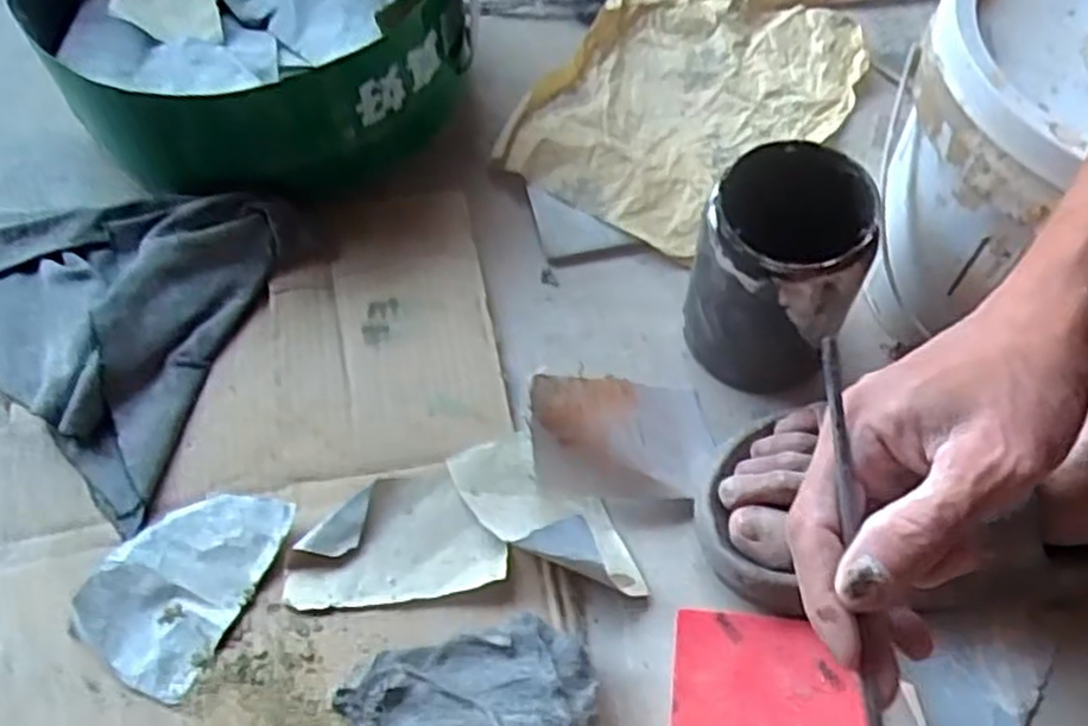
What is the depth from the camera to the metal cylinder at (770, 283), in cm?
45.8
